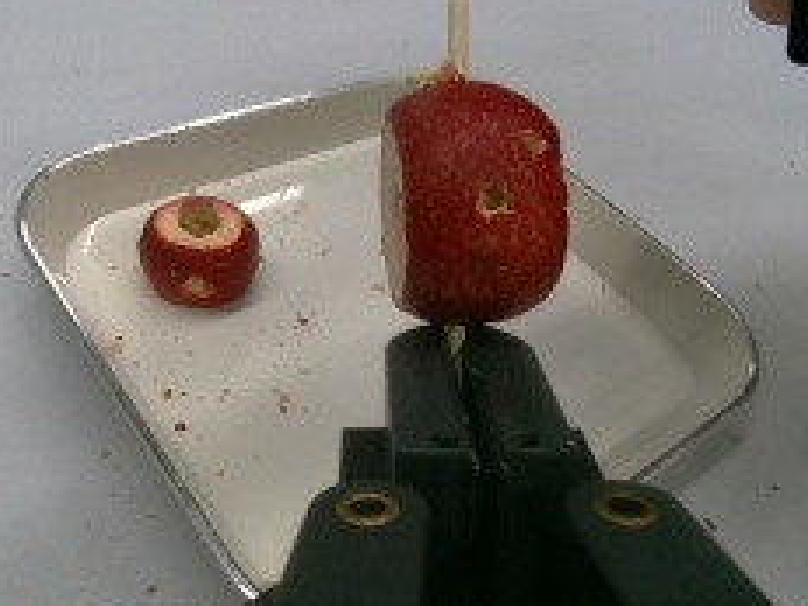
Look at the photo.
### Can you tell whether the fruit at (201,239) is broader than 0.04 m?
No

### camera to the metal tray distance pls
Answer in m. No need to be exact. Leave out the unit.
0.18

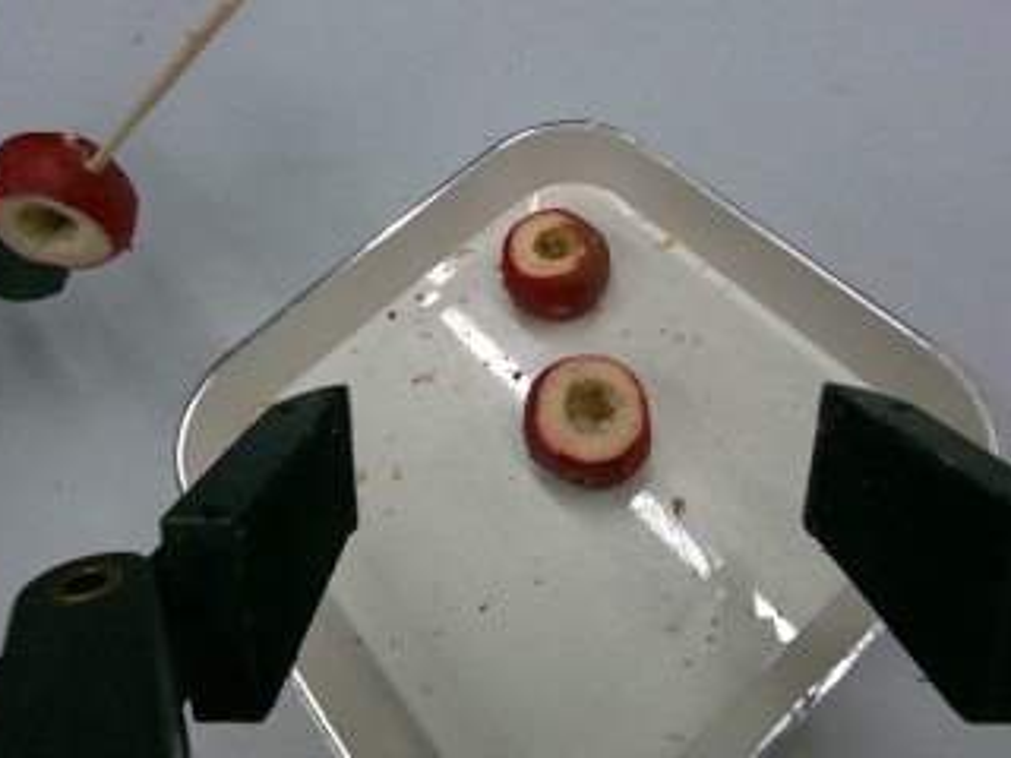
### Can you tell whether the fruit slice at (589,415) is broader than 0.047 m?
No

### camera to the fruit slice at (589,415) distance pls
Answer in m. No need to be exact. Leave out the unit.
0.16

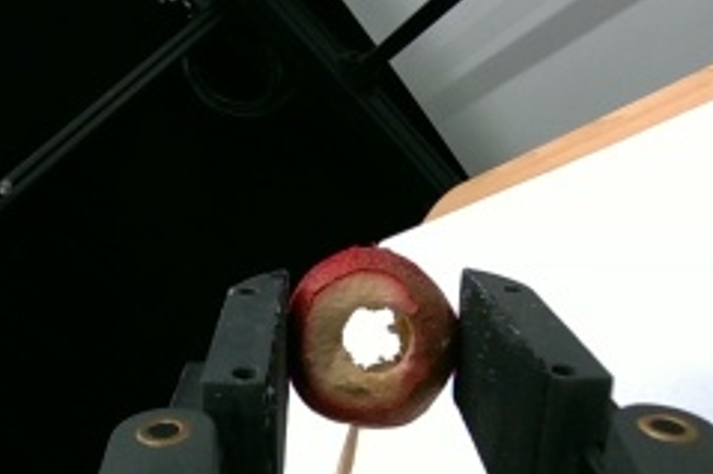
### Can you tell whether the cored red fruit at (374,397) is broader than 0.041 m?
No

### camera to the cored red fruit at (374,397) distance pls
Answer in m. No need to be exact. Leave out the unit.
0.08

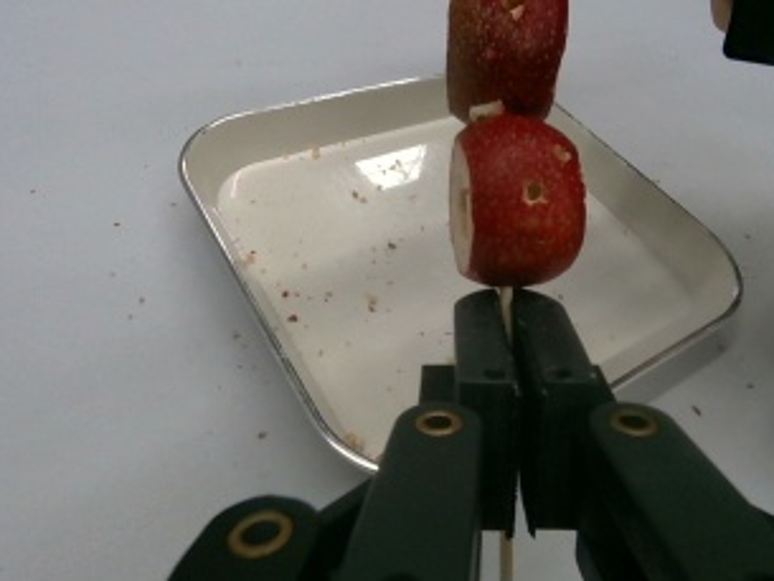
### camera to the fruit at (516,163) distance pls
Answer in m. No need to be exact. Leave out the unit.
0.09

